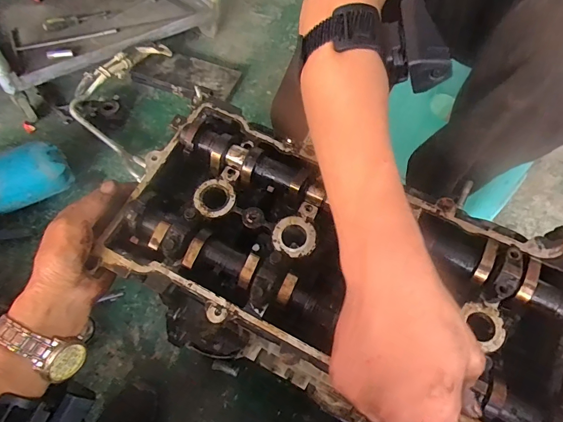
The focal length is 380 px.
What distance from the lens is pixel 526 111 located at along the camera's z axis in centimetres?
34.0

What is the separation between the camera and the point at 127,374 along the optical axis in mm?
767

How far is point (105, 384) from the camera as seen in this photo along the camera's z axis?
75.0cm

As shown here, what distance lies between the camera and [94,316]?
0.774m

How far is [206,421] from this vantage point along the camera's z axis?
2.387 feet

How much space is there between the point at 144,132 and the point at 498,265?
41.06 inches

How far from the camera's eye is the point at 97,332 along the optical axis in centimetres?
77.5

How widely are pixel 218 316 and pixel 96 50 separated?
106.4 cm

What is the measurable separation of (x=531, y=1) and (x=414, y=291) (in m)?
0.277

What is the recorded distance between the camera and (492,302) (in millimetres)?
321

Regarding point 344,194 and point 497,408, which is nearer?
point 344,194

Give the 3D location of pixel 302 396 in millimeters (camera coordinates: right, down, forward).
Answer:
(41, 369, 754)

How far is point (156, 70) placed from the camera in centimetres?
117.6

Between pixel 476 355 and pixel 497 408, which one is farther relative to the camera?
pixel 497 408

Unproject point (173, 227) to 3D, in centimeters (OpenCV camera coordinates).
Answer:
(-9.5, 1.5, 33.5)

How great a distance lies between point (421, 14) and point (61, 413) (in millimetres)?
461

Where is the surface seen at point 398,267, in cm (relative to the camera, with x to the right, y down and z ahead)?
(6.8, 3.3, 22.0)

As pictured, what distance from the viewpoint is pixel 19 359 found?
0.318 m

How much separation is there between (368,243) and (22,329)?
296 mm

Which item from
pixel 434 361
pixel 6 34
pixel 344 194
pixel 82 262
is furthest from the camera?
pixel 6 34

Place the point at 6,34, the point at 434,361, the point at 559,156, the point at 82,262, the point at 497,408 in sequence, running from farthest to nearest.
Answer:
the point at 559,156 → the point at 6,34 → the point at 82,262 → the point at 497,408 → the point at 434,361

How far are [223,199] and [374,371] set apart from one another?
0.715ft

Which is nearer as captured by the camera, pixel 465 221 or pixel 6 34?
pixel 465 221
